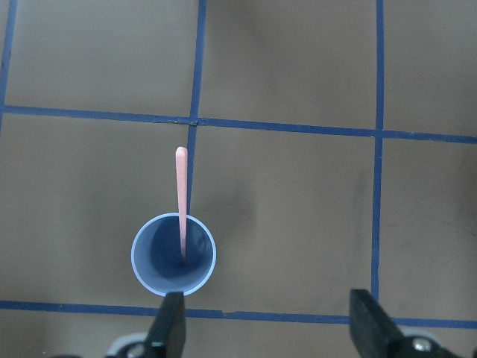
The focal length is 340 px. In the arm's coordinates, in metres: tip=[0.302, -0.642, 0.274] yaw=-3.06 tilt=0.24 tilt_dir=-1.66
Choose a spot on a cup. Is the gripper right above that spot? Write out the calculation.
Cup: pixel (173, 257)
Spot straight below the gripper: (242, 257)
Offset right in the image ~ -0.085 m
Offset up in the image ~ 0.003 m
Image right, in the arm's axes = (cos(yaw), sin(yaw)) = (cos(-3.06), sin(-3.06)) = (-0.997, -0.082)
Image up, in the arm's axes = (-sin(yaw), cos(yaw)) = (0.082, -0.997)
Move = offset right * image right + offset up * image up = -0.085 * (-0.997, -0.082) + 0.003 * (0.082, -0.997) = (0.085, 0.004) m
Goal = tip + move = (0.302, -0.642) + (0.085, 0.004) = (0.387, -0.638) m
Length of the move = sqrt(0.085**2 + 0.004**2) = 0.085 m
Lined up (within 0.02 m)? 0.085 >= 0.02, so no
